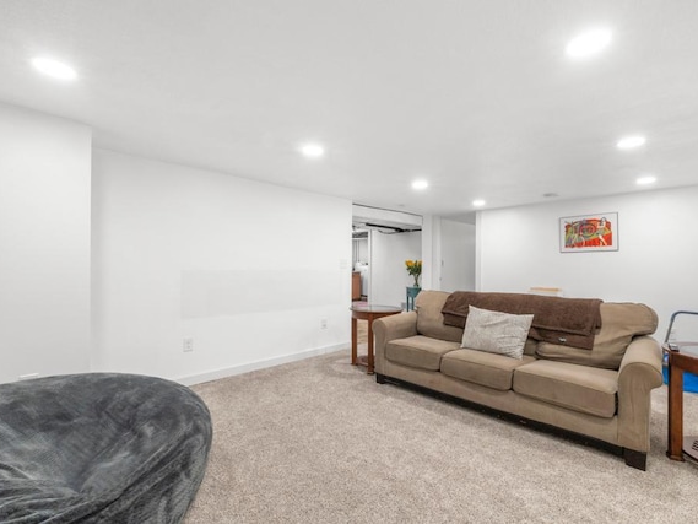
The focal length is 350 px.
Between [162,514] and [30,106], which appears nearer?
[162,514]

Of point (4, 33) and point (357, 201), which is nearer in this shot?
point (4, 33)

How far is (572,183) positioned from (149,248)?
475 centimetres

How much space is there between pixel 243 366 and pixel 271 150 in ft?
7.79

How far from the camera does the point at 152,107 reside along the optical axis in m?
2.31

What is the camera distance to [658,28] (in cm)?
144

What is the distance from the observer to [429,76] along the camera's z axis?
1865 millimetres

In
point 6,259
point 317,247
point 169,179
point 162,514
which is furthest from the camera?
point 317,247

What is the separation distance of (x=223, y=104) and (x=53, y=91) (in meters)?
0.96

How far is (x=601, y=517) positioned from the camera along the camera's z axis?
1.66 metres

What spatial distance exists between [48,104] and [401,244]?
7.29 m

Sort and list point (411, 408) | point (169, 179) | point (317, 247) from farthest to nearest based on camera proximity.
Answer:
point (317, 247)
point (169, 179)
point (411, 408)

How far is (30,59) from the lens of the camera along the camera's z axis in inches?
69.9

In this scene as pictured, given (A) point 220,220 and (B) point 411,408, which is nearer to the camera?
(B) point 411,408

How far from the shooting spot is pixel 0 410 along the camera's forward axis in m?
1.41

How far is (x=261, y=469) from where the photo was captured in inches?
82.1

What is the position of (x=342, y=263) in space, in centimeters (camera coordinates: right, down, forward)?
(-8, 2, 511)

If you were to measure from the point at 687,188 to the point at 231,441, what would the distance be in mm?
5741

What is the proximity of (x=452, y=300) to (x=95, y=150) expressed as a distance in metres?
3.61

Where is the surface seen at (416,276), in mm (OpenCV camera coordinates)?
(1536, 337, 7872)

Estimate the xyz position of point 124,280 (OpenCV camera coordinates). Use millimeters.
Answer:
(-2031, 168, 3213)

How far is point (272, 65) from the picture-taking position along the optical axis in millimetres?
1801

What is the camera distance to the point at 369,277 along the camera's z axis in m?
9.02
